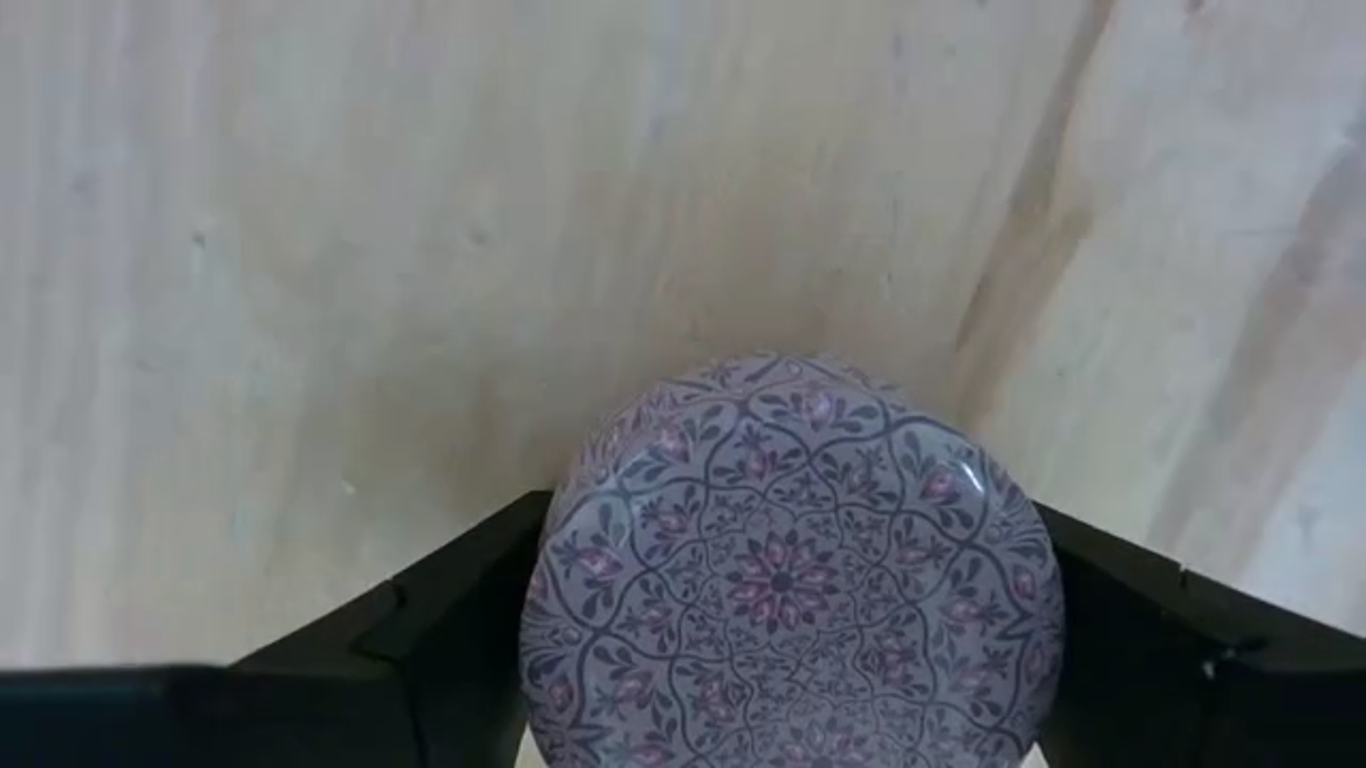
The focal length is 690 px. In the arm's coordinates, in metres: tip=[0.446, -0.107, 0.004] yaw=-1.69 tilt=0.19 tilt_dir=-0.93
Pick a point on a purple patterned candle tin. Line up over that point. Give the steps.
Purple patterned candle tin: pixel (792, 560)
Going straight down, the gripper lands at: (752, 511)
Error right in the image ≈ -0.004 m
Error up in the image ≈ 0.011 m (measured in the arm's xy plane; from this camera angle, the point appears below the landing spot)
Image right, in the arm's axes = (cos(yaw), sin(yaw)) = (cos(-1.69), sin(-1.69)) = (-0.119, -0.993)
Image up, in the arm's axes = (-sin(yaw), cos(yaw)) = (0.993, -0.119)
Move = error right × image right + error up × image up = -0.004 × (-0.119, -0.993) + 0.011 × (0.993, -0.119) = (0.011, 0.003) m
New position = tip + move = (0.446, -0.107) + (0.011, 0.003) = (0.457, -0.104) m
Length of the move = √(0.011² + 0.003²) = 0.011 m
Lined up before the move (within 0.02 m)? 0.011 < 0.02, so yes
